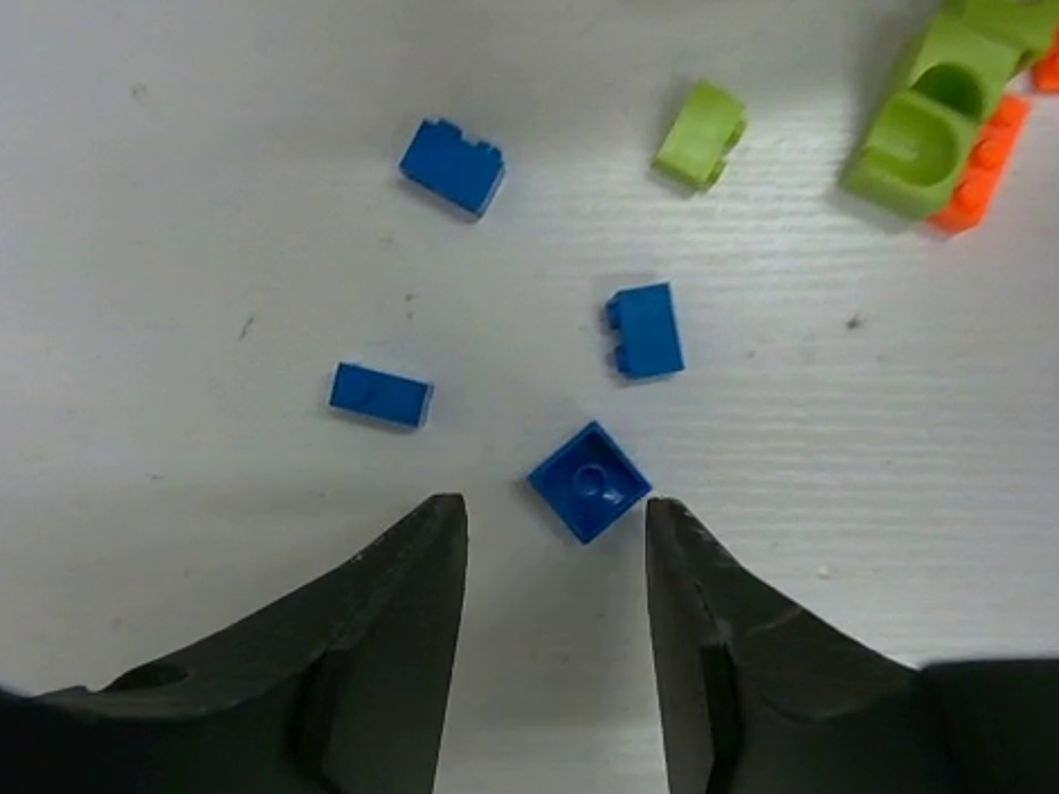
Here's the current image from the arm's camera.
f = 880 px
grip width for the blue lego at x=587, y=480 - 16 mm
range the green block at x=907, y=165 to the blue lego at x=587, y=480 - 78 mm
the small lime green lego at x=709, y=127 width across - 10 mm
